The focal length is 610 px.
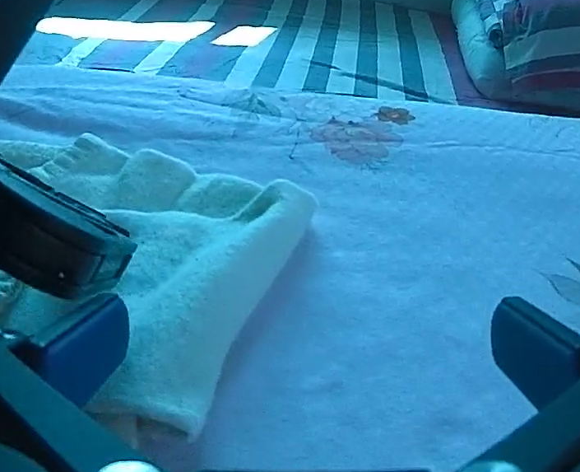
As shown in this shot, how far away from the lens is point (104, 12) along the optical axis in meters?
1.633

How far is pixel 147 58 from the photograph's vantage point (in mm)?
1316

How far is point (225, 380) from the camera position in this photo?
0.225m

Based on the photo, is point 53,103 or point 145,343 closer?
point 145,343

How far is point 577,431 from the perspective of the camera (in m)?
0.068

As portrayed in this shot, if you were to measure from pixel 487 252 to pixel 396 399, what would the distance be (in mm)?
112

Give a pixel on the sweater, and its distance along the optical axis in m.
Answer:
(214,250), 0.268 m

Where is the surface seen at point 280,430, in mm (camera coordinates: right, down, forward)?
(-4, 68, 209)

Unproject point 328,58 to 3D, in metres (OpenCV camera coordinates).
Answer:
(0.087, -0.401, 1.358)

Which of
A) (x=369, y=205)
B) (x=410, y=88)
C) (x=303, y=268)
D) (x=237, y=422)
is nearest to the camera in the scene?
(x=237, y=422)

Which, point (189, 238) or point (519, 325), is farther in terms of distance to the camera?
point (189, 238)

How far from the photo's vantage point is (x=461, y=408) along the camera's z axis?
8.63 inches

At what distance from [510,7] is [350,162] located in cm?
100.5

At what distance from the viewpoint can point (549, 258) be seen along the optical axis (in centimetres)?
29.8

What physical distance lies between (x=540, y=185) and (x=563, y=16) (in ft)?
3.040

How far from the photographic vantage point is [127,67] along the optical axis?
4.111 ft

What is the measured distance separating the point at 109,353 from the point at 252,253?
0.457 feet

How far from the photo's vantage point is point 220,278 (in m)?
0.251
